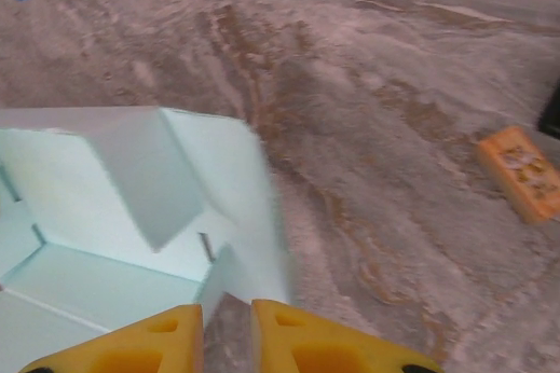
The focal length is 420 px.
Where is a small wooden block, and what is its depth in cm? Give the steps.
Position in the image: (534, 187)
Endpoints: (503, 190), (545, 159)
Apparent size = √((545 - 503)² + (190 - 159)²) = 52 px
Actual size ≈ 3.1 cm
Depth = focal length × actual size / apparent size = 420 × 3.1 / 52 = 25.0 cm
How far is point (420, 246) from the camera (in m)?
0.28
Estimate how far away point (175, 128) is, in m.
0.16
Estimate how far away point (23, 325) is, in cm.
23.0
